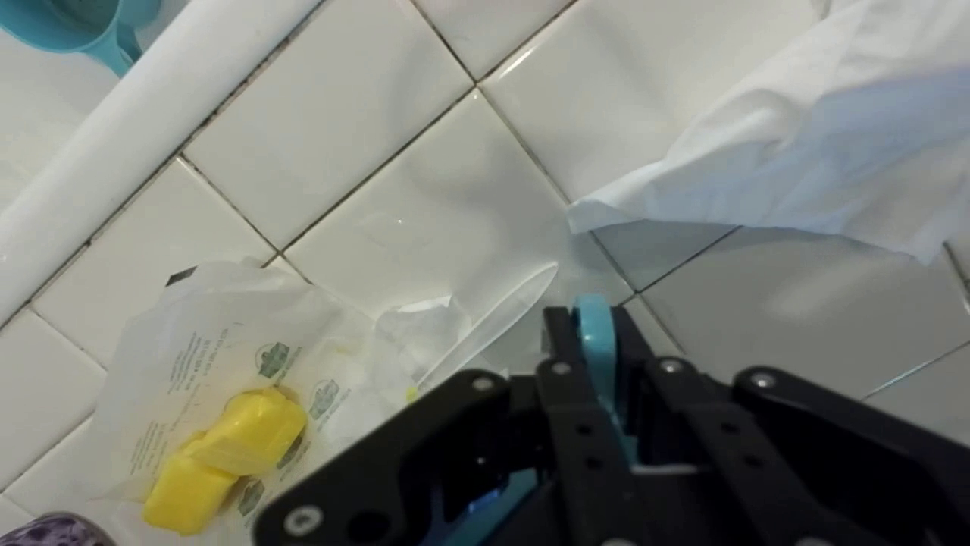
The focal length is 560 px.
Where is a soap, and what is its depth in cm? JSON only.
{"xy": [247, 440], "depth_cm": 24.2}
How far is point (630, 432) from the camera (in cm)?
13.9
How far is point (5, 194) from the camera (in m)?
0.421
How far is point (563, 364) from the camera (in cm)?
12.9
